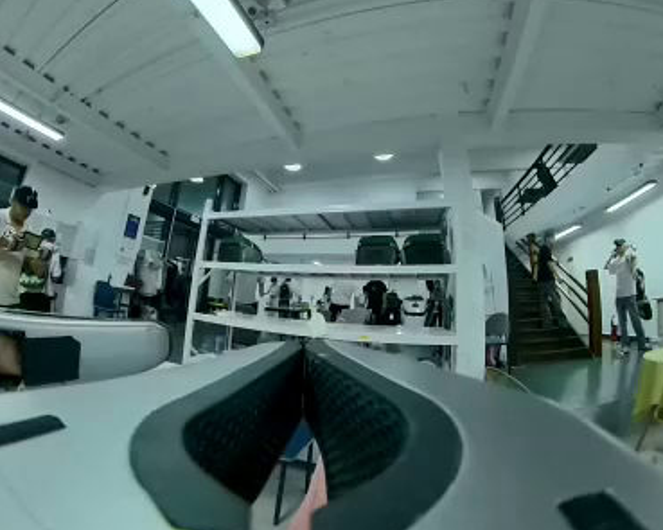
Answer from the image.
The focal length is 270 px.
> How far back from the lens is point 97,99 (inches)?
That's 69.3 in.
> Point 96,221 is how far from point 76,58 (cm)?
They're about 320.2 cm apart.
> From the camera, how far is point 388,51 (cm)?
About 149.4 cm.
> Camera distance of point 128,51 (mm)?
That's 1288 mm.
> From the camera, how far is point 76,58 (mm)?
The depth is 1217 mm.
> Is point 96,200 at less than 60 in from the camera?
No.
